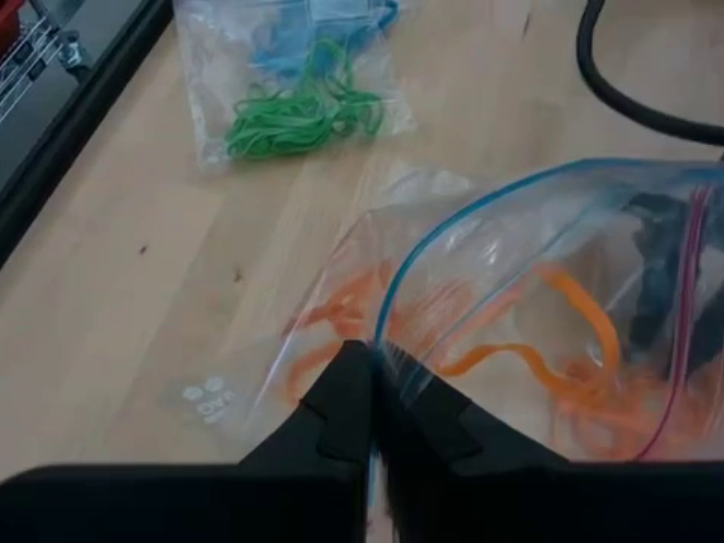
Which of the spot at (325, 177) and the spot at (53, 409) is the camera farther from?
The spot at (325, 177).
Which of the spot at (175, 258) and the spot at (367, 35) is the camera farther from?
The spot at (367, 35).
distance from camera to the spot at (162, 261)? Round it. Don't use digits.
Thirteen inches.
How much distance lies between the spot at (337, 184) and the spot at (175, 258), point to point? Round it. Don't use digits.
Five inches.
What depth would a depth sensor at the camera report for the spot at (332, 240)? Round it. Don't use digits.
Thirteen inches.
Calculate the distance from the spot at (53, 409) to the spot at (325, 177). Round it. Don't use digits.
Nine inches.
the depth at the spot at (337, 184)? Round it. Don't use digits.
Fourteen inches.
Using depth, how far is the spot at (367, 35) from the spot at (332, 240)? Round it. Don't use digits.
Seven inches.
